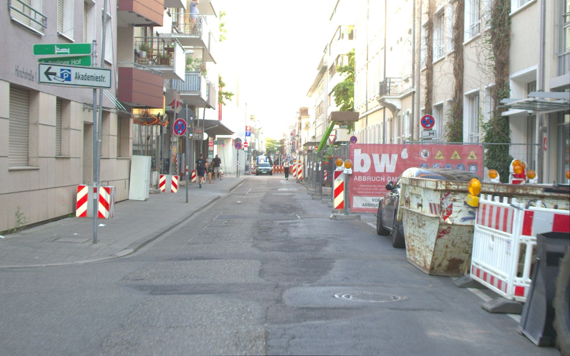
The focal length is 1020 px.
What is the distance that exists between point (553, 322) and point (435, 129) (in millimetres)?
33650

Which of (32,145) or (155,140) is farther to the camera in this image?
(155,140)

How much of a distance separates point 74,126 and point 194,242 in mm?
6757

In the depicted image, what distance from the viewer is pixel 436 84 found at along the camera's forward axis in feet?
144

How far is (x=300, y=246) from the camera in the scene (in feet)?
57.6

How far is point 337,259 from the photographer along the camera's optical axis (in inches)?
598

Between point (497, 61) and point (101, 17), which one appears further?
point (497, 61)

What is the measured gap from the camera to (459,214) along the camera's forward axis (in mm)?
12497

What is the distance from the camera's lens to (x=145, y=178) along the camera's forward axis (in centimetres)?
3393

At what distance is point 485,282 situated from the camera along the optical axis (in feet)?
39.1

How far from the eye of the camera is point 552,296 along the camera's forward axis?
26.8ft

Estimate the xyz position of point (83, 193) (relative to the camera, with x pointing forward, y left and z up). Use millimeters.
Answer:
(24500, 4815, -458)

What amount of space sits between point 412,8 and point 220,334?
153 ft

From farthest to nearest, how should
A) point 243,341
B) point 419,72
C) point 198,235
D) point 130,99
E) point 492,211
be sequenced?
point 419,72, point 130,99, point 198,235, point 492,211, point 243,341

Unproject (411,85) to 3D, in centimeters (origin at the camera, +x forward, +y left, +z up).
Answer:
(5469, -693, 473)

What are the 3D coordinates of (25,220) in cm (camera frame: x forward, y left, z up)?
(1891, 479, -85)

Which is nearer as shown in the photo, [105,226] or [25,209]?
[25,209]

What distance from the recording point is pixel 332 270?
44.6 ft

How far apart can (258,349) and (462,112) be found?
29.8 m

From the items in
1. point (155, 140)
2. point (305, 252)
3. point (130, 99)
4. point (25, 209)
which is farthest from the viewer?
point (155, 140)

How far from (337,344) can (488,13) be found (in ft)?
97.5

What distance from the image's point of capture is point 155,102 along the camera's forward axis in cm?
3213

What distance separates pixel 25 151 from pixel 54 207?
4842 millimetres
